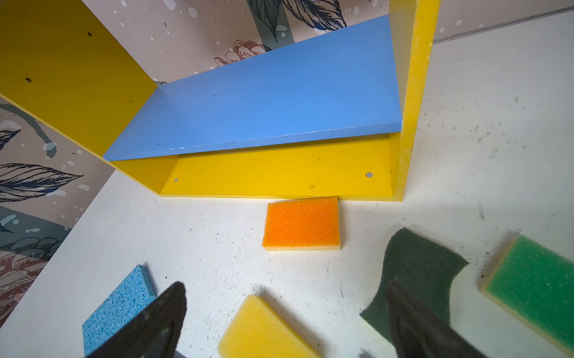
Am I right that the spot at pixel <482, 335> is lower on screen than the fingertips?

Yes.

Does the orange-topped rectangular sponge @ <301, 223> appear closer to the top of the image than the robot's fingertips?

Yes.

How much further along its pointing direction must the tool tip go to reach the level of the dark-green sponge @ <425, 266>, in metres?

The dark-green sponge @ <425, 266> is 0.093 m ahead.

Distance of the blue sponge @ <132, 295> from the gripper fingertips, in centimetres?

38.7 cm from the fingertips.

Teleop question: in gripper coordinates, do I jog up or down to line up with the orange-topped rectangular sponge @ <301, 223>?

Go down.

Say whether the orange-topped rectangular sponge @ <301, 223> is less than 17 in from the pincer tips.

Yes.

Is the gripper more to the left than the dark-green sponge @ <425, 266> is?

Yes.

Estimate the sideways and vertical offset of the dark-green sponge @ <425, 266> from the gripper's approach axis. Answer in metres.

Go 0.150 m right and 0.091 m down.

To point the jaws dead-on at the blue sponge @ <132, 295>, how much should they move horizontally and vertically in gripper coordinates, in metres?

Move 0.264 m left and 0.235 m down.

